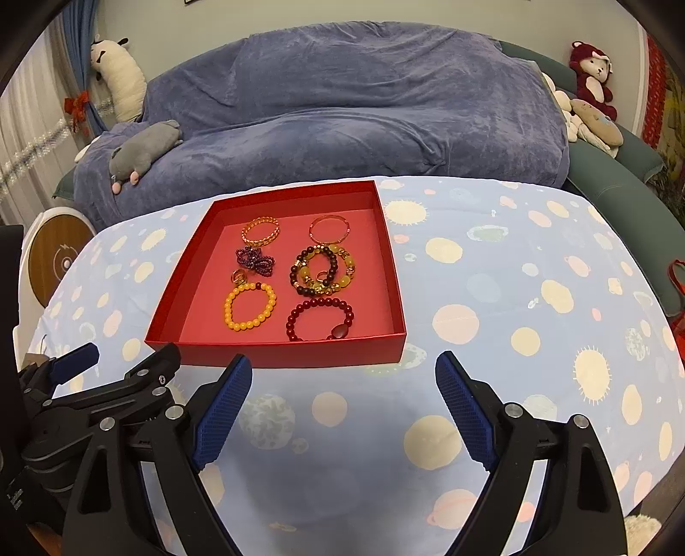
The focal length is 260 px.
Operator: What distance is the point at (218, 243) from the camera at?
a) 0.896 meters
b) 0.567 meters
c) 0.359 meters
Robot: c
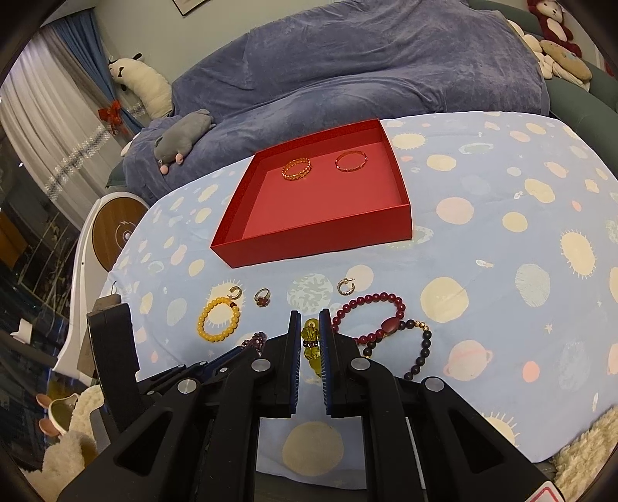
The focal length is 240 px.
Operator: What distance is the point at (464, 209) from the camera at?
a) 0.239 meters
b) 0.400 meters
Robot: a
